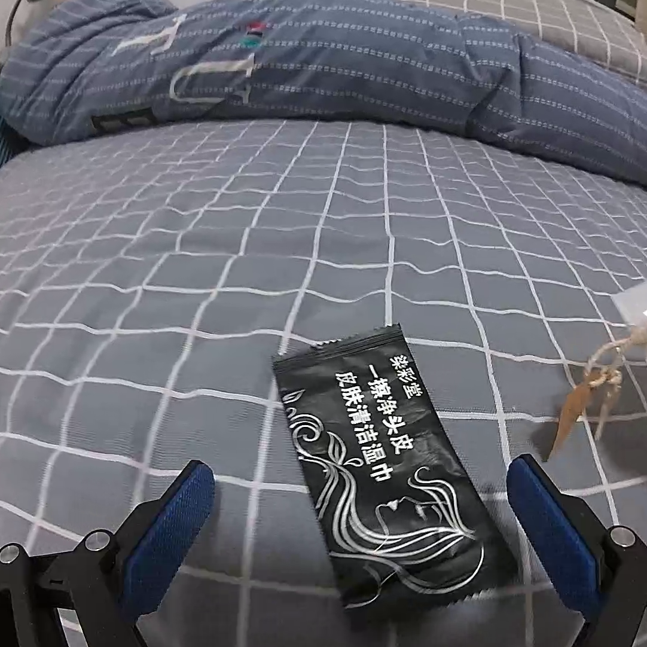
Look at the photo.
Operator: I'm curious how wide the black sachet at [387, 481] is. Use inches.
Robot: 2.2
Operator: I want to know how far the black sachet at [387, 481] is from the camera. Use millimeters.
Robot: 128
